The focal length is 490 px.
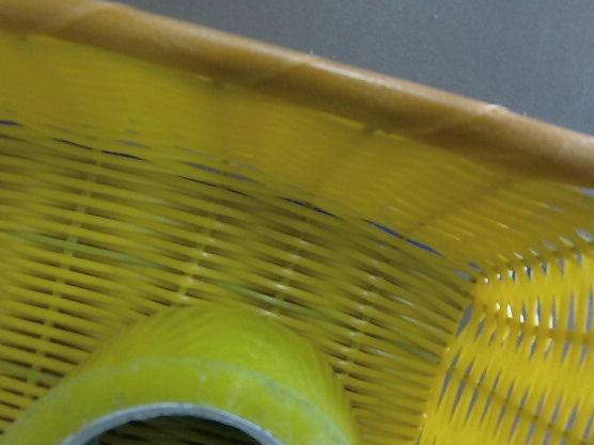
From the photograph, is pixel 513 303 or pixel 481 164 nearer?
pixel 481 164

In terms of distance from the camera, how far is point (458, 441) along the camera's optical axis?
0.163 meters

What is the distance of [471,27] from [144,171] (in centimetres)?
12.7

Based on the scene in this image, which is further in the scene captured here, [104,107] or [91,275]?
[91,275]

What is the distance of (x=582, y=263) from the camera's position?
0.460ft

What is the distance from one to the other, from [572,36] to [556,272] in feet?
0.300

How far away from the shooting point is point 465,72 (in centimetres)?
17.9

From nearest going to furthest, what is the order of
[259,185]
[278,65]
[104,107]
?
[278,65] → [104,107] → [259,185]

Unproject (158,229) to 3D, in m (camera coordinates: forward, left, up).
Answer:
(0.170, 0.047, -0.003)

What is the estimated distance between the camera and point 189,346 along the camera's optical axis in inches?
5.06

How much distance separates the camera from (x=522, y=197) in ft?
0.426

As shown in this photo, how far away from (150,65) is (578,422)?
144 mm

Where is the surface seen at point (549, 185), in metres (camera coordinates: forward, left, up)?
(0.121, -0.062, 0.009)

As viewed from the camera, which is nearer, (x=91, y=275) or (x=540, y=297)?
(x=540, y=297)

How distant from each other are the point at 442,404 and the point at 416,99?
11.3 centimetres

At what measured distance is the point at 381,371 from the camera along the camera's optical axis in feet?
0.574

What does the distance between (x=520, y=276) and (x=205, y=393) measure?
0.104 meters

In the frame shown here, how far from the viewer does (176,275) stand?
0.557ft

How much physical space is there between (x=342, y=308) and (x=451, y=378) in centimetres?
4.5

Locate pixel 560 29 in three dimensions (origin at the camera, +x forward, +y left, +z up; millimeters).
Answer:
(179, -96, 70)

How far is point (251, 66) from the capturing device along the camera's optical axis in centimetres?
11.0

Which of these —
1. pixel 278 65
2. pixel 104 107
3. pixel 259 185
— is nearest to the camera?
pixel 278 65

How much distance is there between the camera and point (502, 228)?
14.7cm
